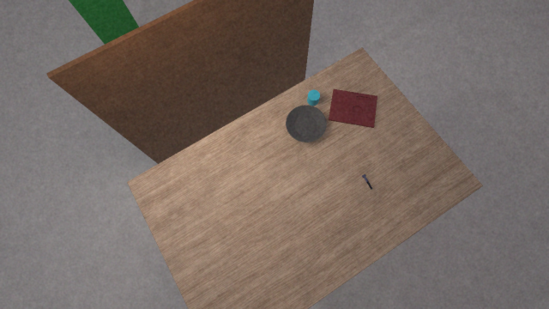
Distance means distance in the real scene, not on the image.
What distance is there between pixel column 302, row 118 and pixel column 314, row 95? 95 mm
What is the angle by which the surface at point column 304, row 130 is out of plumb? 88 deg
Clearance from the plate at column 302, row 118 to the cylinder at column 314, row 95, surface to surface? 12 mm
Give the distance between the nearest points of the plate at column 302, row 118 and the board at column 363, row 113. 18 mm
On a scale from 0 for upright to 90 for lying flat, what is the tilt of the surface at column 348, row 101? 90 deg
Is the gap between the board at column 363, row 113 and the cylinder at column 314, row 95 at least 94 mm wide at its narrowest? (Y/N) N
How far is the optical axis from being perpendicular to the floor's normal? 71 deg
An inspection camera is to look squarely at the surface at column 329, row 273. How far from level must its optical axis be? 90 deg
